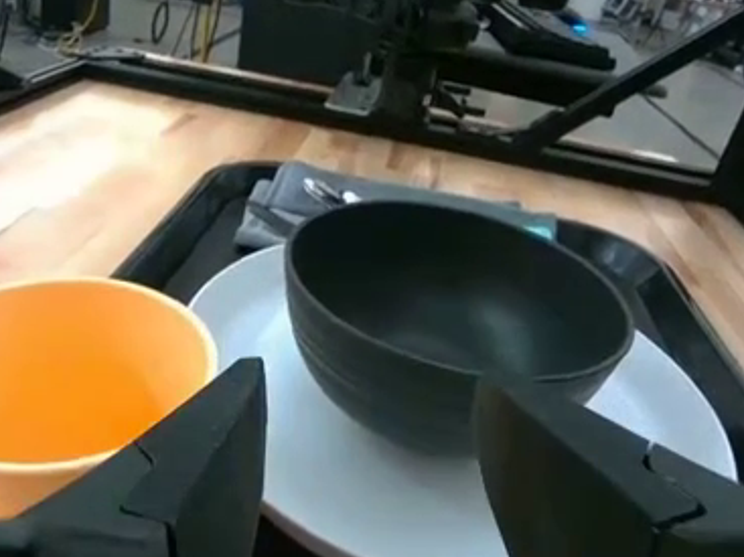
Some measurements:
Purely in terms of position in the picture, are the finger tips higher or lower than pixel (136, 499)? higher
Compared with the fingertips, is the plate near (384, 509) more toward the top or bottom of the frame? bottom
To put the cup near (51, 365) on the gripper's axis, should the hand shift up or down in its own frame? down
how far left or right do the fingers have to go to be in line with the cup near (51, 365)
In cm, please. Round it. 10 to the left
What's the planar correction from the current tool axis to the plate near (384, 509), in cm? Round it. 2 to the right and 11 down
